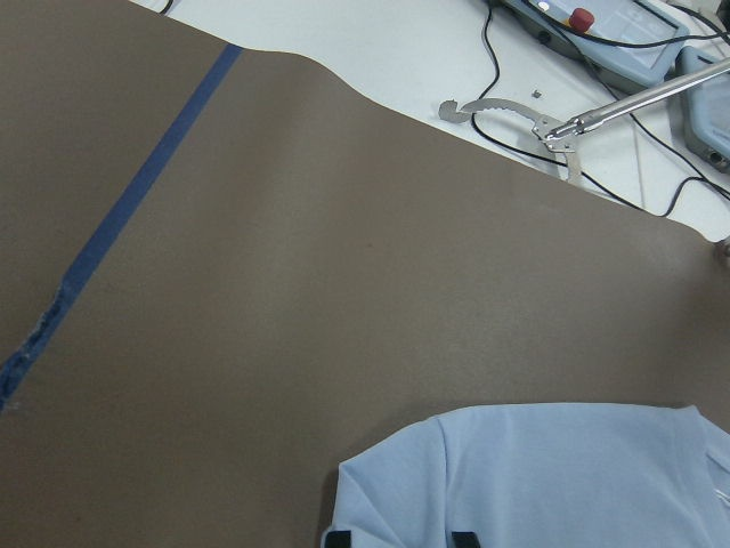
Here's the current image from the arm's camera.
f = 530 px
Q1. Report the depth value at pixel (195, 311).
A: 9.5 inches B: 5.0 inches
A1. A

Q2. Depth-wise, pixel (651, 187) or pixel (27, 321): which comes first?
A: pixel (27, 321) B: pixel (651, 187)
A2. A

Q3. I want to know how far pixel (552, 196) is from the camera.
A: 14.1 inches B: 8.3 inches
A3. A

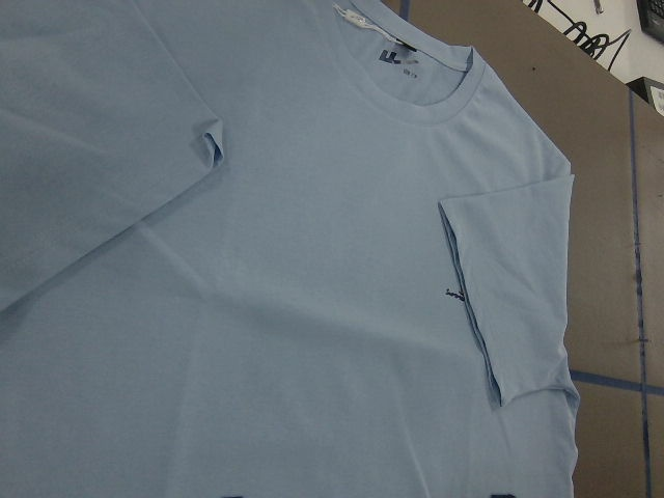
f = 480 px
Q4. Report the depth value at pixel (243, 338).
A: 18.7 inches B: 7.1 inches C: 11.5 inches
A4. C

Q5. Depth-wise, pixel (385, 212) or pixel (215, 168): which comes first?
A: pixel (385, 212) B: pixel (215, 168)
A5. B

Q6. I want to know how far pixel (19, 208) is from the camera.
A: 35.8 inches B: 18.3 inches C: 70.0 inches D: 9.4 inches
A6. D

